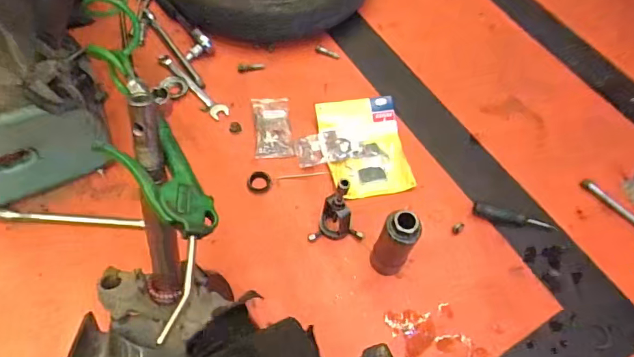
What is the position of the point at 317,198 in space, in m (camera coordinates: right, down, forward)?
(0.001, 0.035, 0.752)

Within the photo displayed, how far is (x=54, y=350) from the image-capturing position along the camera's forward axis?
625 millimetres

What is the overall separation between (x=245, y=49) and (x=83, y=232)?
0.497 meters

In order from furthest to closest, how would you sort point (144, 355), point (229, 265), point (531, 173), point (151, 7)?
point (531, 173), point (151, 7), point (229, 265), point (144, 355)

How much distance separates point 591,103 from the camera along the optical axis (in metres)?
0.981

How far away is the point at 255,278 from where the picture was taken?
2.306ft

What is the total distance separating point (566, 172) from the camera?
101.9 cm

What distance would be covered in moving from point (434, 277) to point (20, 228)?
0.691 m

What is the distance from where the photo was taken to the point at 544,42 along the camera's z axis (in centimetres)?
121.3

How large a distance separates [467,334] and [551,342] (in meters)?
0.128

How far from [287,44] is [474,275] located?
0.598m

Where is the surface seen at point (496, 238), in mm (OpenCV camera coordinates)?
(306, 102, 743)

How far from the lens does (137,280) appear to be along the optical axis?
1.770ft

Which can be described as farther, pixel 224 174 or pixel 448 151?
pixel 448 151

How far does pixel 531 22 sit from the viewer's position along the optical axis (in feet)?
4.000

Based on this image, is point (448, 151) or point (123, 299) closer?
point (123, 299)

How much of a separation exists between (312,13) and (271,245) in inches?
19.89

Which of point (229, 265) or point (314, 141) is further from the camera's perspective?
point (314, 141)

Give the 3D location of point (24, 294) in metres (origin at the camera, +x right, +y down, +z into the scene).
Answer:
(-0.446, 0.177, 0.664)

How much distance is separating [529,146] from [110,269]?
1.038 metres

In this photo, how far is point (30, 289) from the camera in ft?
2.196

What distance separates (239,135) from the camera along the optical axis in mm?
821

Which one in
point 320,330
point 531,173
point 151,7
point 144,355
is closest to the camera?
point 144,355
